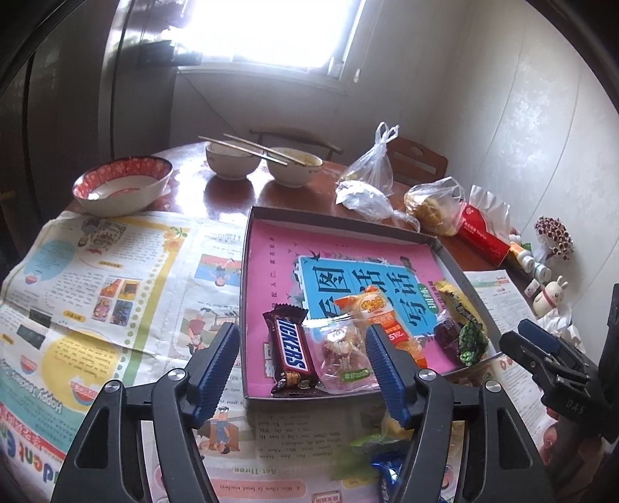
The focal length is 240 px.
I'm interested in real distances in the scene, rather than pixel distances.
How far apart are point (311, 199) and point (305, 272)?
224 mm

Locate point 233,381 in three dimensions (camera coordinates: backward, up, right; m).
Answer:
(-0.163, -0.090, -0.055)

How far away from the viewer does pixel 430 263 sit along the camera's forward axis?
33.9cm

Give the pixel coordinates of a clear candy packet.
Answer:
[342, 354]

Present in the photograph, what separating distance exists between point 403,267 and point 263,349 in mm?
232

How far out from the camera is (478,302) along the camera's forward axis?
10.41 inches

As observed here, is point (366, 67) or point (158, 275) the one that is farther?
point (366, 67)

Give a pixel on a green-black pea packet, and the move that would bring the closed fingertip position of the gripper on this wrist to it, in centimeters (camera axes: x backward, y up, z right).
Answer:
(471, 341), offset (-5.2, -3.9, 16.3)

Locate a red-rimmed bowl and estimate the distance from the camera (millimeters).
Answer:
[123,185], 309 millimeters

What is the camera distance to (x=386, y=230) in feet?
1.122

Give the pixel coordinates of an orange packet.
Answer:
(381, 313)

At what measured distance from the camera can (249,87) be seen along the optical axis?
3.104ft

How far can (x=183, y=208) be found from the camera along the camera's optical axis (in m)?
0.317

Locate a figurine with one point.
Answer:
[549,296]

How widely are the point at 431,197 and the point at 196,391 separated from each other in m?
0.549

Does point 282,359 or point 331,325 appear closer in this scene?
point 282,359

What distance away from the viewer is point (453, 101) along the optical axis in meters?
0.968

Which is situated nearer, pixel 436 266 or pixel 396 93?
pixel 436 266

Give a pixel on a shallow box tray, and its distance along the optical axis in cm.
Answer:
[332, 218], 31.8 cm

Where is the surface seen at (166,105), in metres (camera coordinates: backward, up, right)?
(-0.827, 0.780, -0.673)

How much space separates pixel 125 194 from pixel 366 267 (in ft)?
1.070

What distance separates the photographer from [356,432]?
15.2cm

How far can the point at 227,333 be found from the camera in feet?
0.331
